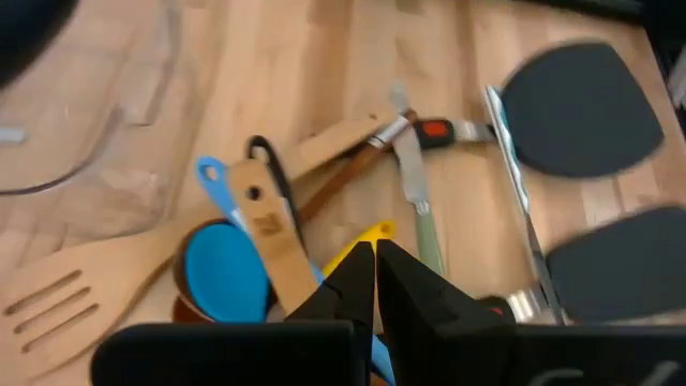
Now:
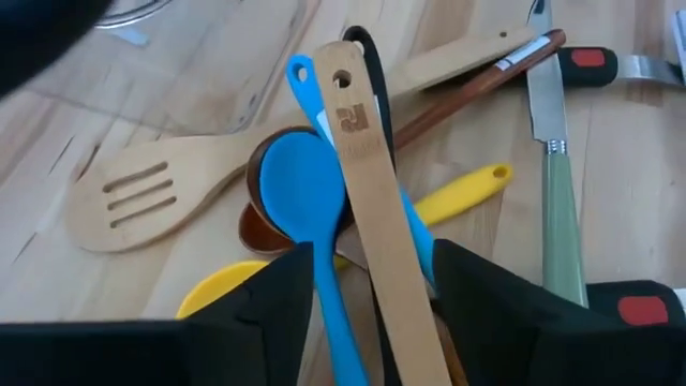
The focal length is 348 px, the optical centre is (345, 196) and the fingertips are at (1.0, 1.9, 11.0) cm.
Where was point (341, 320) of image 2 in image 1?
out of view
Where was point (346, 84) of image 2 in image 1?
[258, 195]
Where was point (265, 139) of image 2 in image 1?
[185, 236]
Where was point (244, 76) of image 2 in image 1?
[148, 168]
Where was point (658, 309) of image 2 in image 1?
[498, 316]
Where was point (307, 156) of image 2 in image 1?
[228, 247]
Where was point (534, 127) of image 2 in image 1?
[405, 191]
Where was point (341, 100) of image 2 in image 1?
[256, 210]
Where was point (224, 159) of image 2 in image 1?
[145, 257]
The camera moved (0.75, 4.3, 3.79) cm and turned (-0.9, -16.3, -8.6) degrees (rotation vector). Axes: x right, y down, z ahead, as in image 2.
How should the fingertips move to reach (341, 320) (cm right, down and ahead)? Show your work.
In image 1: out of view, so can't triangulate
Depth: about 16.0 cm
Right of the camera = (x - centre x) * depth / focal length = (341 - 345) * 16.0 / 348 = -0.2 cm
Down from the camera = (y - centre y) * depth / focal length = (320 - 196) * 16.0 / 348 = 5.7 cm
From the fingertips = (right, down, depth) - fingertips = (-0.2, 5.7, 16.0) - (1.0, 1.9, 11.0) = (-1.2, 3.8, 5.0) cm
Between the fingers? no
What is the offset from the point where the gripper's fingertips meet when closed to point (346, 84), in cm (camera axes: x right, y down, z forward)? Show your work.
In image 1: (258, 195)
Lens distortion: small
Without the rotation = (258, 195) rotated by (0.9, 16.3, 8.6) degrees = (360, 184)
Shift in y = 184 - 84 = 100 px
Pixels from centre = 184 - 196 = -12 px
Depth = (focal length * move down - pixels from centre * move ahead) / shift = (348 * 4.3 - (-12) * 3.79) / 100 = (1496.4 - (-45.48)) / 100 = 1541.88 / 100 = 15.4 cm
Right of the camera = (x - centre x) * depth / focal length = (346 - 345) * 15.4 / 348 = 0.0 cm
Down from the camera = (y - centre y) * depth / focal length = (84 - 196) * 15.4 / 348 = -5.0 cm
From the fingertips = (right, down, depth) - fingertips = (0.0, -5.0, 15.4) - (1.0, 1.9, 11.0) = (-1.0, -6.9, 4.4) cm
Between the fingers? no
